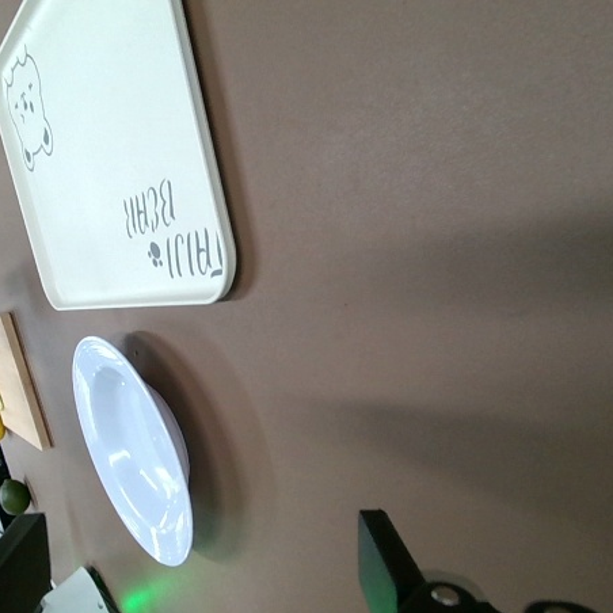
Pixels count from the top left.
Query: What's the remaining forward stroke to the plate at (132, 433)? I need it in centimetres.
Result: 35.4cm.
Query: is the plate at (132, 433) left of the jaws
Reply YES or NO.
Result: YES.
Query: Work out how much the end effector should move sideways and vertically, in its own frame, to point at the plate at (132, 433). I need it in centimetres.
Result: 9.3cm to the left, 8.7cm down.
